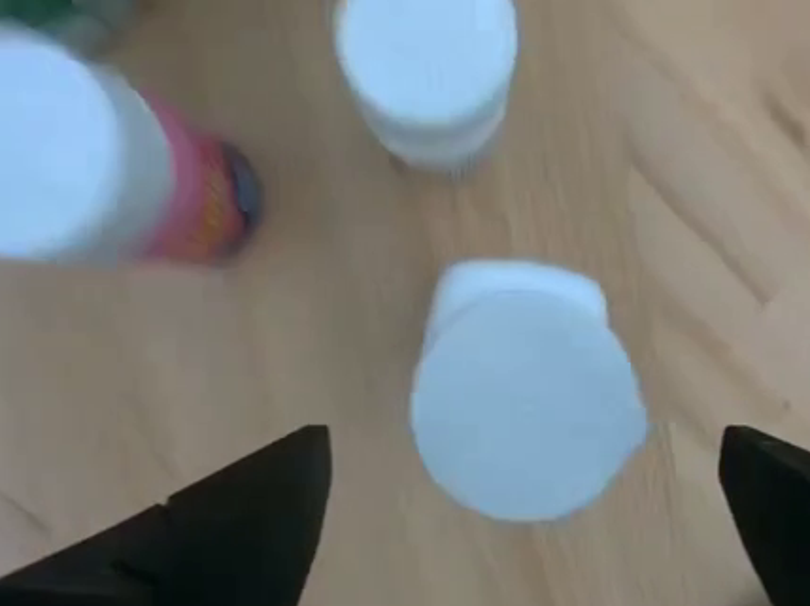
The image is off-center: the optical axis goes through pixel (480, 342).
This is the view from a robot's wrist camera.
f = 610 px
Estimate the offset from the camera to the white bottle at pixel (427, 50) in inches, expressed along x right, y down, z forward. (-0.3, -2.1, 4.4)
